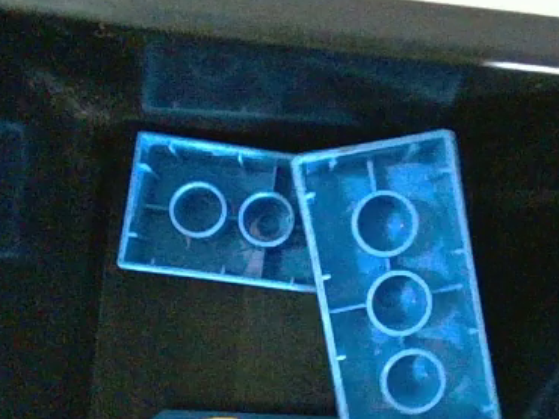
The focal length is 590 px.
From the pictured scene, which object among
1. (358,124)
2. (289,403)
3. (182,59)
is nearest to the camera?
(182,59)

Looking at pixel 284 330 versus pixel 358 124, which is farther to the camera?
pixel 284 330

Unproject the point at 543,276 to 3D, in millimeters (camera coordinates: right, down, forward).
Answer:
(52, 13, 110)

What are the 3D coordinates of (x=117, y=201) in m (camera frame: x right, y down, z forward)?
(-0.043, -0.002, 0.164)

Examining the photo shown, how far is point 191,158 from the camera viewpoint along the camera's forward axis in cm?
13.6

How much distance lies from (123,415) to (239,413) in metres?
0.030

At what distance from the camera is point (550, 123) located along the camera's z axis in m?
0.107

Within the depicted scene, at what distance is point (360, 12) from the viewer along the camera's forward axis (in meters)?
0.092

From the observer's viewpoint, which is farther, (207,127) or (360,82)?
(207,127)

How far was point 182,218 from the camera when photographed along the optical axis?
135mm

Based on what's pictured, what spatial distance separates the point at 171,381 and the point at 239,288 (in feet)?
0.100

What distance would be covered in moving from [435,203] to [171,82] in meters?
0.055

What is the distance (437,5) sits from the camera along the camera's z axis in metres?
0.092

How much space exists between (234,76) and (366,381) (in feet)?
0.208

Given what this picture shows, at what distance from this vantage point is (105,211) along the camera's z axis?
16.0 centimetres

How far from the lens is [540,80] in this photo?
0.093m

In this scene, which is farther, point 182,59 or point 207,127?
point 207,127

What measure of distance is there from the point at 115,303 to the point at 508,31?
0.385 ft

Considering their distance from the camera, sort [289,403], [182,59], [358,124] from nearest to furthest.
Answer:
[182,59], [358,124], [289,403]

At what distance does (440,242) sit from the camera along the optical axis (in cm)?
11.6

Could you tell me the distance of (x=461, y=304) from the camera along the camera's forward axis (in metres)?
0.115

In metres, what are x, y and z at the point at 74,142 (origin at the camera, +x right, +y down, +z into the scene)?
(-0.044, -0.014, 0.138)
